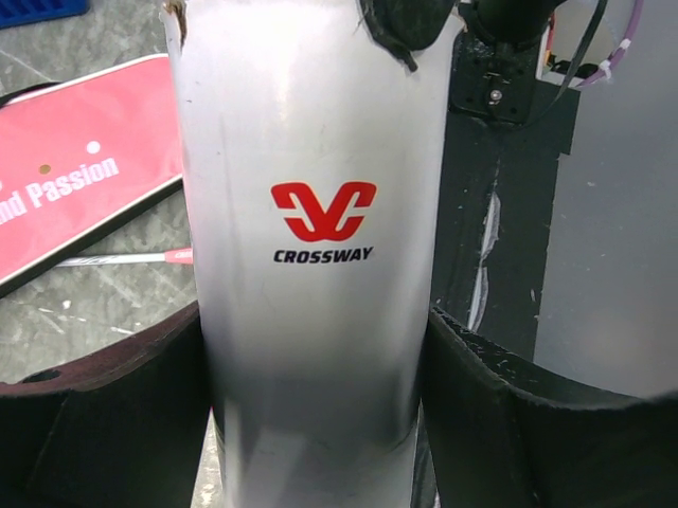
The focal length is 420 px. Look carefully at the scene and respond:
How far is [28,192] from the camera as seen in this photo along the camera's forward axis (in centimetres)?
31.4

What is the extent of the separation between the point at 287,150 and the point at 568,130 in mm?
374

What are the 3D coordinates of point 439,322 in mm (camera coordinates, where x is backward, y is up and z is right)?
(-115, -18, 28)

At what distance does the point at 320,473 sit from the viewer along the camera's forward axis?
4.12 inches

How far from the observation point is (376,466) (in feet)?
0.361

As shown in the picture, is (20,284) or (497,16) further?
(497,16)

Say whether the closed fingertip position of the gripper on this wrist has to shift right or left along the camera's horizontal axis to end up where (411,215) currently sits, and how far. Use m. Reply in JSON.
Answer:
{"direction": "right", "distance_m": 0.022}

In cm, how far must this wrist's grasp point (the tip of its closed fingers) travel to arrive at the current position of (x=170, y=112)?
25.1

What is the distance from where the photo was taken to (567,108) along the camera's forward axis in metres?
0.371

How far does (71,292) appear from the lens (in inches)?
13.20

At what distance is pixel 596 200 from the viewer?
0.353m

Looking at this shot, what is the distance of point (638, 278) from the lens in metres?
0.340

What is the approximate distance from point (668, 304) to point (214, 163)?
394 mm

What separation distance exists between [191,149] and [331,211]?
3.2 centimetres

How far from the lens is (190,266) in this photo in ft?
1.120

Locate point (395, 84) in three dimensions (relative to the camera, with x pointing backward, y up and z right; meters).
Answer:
(-0.075, 0.032, 0.011)

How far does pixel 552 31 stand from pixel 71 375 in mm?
468

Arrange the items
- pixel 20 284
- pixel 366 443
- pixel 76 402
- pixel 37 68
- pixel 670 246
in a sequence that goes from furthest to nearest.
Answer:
pixel 37 68
pixel 670 246
pixel 20 284
pixel 366 443
pixel 76 402

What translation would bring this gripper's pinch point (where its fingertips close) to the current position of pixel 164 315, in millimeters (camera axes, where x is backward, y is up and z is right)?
(-183, -30, -133)

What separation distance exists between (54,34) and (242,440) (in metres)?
0.450

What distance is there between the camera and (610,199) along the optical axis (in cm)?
35.4

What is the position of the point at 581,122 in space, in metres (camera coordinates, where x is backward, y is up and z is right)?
(-0.368, 0.121, 0.219)

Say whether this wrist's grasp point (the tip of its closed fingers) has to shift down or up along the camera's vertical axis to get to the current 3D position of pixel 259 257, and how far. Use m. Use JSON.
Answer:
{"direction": "up", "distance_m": 0.017}

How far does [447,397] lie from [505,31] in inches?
14.62

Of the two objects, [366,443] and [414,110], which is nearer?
[414,110]

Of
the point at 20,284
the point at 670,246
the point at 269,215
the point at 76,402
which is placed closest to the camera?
the point at 76,402
